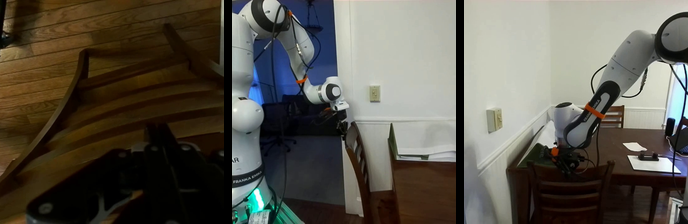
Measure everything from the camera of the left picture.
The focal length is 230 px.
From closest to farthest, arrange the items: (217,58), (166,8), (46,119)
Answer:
(166,8), (217,58), (46,119)

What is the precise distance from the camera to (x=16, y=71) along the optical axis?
111.4cm

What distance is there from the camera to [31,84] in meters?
1.147

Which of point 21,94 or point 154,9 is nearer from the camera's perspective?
point 154,9

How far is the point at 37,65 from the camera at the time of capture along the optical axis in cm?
110.0

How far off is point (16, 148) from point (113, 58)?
0.773m

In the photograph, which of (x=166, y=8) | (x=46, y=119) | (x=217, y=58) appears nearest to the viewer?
(x=166, y=8)

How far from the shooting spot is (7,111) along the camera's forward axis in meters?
1.220

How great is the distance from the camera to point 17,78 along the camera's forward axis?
1.132 meters

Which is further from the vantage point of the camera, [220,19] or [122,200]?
[220,19]

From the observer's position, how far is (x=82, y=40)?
1.044 metres

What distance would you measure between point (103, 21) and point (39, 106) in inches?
21.34

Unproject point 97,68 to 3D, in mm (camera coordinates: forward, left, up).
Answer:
(1107, 71, 209)

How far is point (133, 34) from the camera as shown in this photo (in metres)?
1.030

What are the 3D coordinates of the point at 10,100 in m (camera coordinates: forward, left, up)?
(1.192, 0.525, 0.057)

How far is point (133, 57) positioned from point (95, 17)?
0.808 ft

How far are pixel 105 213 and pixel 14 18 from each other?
42.71 inches

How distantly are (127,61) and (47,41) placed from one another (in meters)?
0.377

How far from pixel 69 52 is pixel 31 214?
1.051 metres

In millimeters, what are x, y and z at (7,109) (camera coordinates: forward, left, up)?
(1216, 549, 12)

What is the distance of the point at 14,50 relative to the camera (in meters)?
1.067

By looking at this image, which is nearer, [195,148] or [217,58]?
[195,148]

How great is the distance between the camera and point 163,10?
0.985 meters
